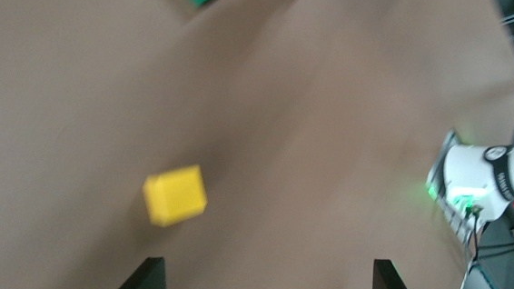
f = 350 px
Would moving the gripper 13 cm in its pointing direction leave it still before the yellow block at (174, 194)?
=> yes
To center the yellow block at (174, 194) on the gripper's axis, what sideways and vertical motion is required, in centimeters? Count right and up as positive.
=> (-12.5, -2.9)
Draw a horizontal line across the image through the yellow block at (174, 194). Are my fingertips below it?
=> yes
